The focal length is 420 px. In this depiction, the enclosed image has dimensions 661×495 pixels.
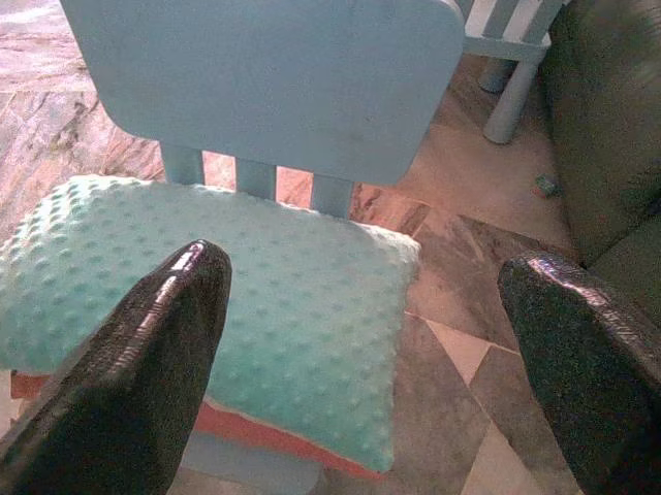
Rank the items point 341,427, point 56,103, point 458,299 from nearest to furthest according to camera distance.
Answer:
1. point 341,427
2. point 458,299
3. point 56,103

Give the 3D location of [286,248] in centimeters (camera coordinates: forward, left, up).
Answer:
(39.5, 4.3, -0.5)

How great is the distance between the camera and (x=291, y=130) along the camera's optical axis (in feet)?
1.42

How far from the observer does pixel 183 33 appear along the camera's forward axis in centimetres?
38.5

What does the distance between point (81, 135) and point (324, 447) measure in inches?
44.58

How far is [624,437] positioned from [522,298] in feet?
0.11

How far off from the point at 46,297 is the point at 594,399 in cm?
39.9

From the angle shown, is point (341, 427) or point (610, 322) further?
point (341, 427)

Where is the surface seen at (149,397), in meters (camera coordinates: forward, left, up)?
(0.062, 0.027, -0.023)

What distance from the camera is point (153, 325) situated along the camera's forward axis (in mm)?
64

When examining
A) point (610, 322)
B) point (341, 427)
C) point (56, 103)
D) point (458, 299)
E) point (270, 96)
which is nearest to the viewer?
point (610, 322)

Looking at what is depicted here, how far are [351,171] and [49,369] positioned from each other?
13.09 inches

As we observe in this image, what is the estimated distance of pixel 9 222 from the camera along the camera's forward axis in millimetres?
957

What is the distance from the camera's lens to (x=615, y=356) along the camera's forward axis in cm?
6.5

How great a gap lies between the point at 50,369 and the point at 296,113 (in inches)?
12.48

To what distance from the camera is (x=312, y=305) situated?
0.36 m

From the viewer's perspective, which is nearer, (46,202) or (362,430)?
(362,430)

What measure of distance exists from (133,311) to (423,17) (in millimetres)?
353

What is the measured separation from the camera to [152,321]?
6.5cm

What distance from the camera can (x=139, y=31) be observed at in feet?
1.28

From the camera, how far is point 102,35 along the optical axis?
1.311 feet

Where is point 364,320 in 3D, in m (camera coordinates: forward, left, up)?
(0.367, -0.028, -0.068)

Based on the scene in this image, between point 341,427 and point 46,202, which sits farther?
point 46,202
